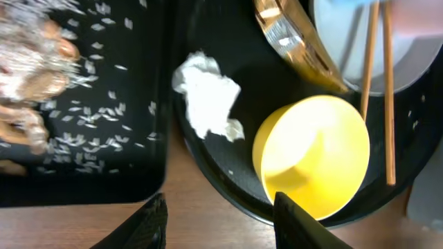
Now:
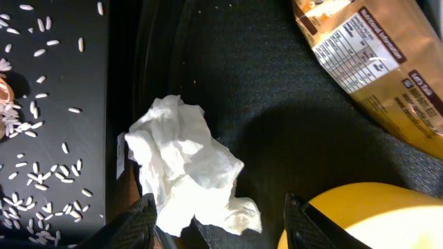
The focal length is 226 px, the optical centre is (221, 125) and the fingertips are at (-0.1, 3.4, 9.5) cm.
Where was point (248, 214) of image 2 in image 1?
[236, 128]
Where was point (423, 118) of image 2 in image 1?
[313, 64]
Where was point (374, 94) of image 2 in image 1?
[293, 54]
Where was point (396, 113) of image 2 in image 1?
[302, 62]
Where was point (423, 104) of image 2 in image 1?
[313, 57]
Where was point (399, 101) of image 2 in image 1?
[303, 56]
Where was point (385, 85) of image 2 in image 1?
[297, 48]
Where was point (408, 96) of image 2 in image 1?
[307, 53]
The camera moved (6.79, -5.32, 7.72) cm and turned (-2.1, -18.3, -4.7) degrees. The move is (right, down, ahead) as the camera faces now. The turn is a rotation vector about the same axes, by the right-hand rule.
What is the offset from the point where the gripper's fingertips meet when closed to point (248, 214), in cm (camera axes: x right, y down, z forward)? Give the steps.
Match in image 1: (236, 128)
Lens distortion: small
With the camera's turn undone = (236, 128) rotated by (2.1, 18.3, 4.7) degrees = (313, 124)
Disparity in y = 124 - 214 = -90 px
Pixels from centre = 124 - 125 = -1 px
Depth = (focal length × move down - pixels from centre × move ahead) / disparity = (226 × (-5.32) - (-1) × 7.72) / (-90) = (-1202.32 - (-7.72)) / (-90) = -1194.6 / (-90) = 13.3 cm
Right of the camera = (x - centre x) × depth / focal length = (248 - 221) × 13.3 / 226 = 1.6 cm
Down from the camera = (y - centre y) × depth / focal length = (214 - 125) × 13.3 / 226 = 5.2 cm
Offset = (right, down, depth) - fingertips = (1.6, 5.2, 13.3) - (-0.1, 3.4, 9.5) = (1.7, 1.8, 3.8) cm
Between the fingers? no
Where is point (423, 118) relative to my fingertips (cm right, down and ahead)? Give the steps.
Match in image 1: (313, 64)
Lens distortion: small
With the camera's turn undone = (313, 64) rotated by (2.1, 18.3, 4.7) degrees = (422, 53)
Disparity in y = 53 - 118 = -65 px
Pixels from centre = 53 - 125 = -72 px
Depth = (focal length × move down - pixels from centre × move ahead) / disparity = (226 × (-5.32) - (-72) × 7.72) / (-65) = (-1202.32 - (-555.84)) / (-65) = -646.48 / (-65) = 9.9 cm
Right of the camera = (x - centre x) × depth / focal length = (423 - 221) × 9.9 / 226 = 8.8 cm
Down from the camera = (y - centre y) × depth / focal length = (118 - 125) × 9.9 / 226 = -0.3 cm
Offset = (right, down, depth) - fingertips = (8.8, -0.3, 9.9) - (-0.1, 3.4, 9.5) = (8.9, -3.7, 0.4) cm
Between the fingers? no
